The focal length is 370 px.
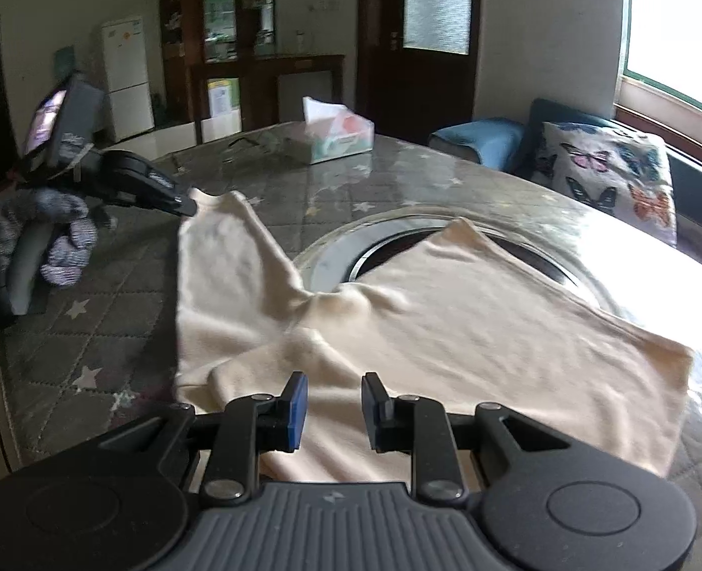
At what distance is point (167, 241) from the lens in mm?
352

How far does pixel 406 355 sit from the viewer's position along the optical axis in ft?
0.799

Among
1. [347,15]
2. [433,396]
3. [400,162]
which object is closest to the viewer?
[433,396]

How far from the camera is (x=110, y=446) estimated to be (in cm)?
6.2

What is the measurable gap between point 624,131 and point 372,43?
5.549ft

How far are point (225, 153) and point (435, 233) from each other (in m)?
0.414

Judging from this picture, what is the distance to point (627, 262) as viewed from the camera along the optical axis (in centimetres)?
36.1

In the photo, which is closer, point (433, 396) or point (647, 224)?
point (433, 396)

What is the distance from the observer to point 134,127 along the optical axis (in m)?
3.316

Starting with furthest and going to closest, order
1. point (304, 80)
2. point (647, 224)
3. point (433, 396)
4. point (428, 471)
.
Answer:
point (304, 80), point (647, 224), point (433, 396), point (428, 471)

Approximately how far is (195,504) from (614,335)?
32.7 cm

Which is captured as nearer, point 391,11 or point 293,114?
point 391,11

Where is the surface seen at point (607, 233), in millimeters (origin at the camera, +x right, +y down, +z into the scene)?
(352, -72, 418)

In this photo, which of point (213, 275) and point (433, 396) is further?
point (213, 275)

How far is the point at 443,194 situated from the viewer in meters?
0.466

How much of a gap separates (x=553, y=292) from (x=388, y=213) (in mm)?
198

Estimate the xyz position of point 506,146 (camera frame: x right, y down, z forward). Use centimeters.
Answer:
(65.2, -57.9, 138.1)

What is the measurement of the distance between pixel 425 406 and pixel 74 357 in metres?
0.262

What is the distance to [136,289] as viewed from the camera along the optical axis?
28.8 cm

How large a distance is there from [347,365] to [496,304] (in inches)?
5.78

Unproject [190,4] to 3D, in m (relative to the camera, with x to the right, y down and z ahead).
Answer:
(-1.758, -3.197, 3.003)

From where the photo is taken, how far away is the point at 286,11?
2.234 m

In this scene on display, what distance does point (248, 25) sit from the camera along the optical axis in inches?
104.07
